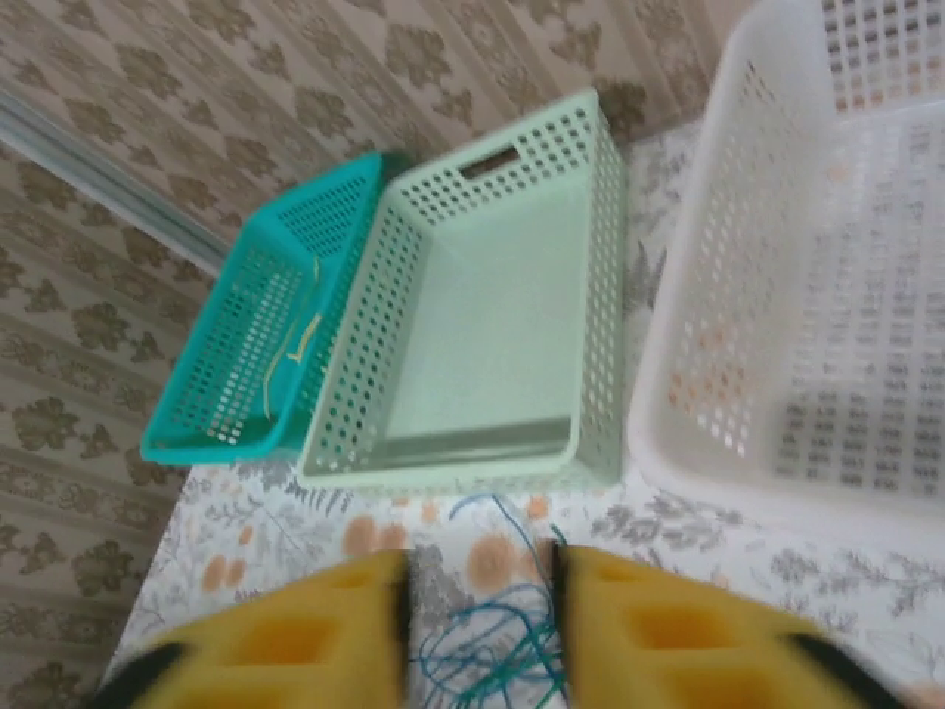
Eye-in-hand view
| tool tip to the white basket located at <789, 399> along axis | 0.23 m |
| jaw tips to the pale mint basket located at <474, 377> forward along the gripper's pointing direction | 0.39 m |
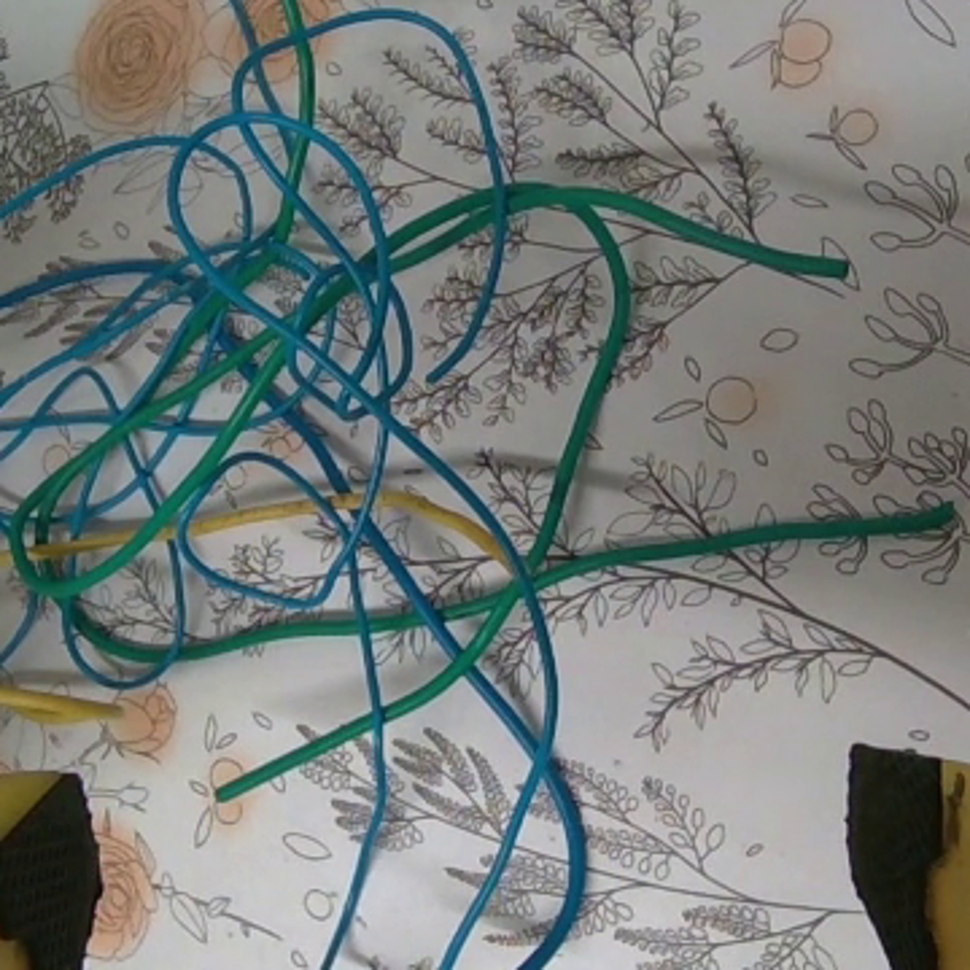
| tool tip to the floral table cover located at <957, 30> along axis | 0.13 m |
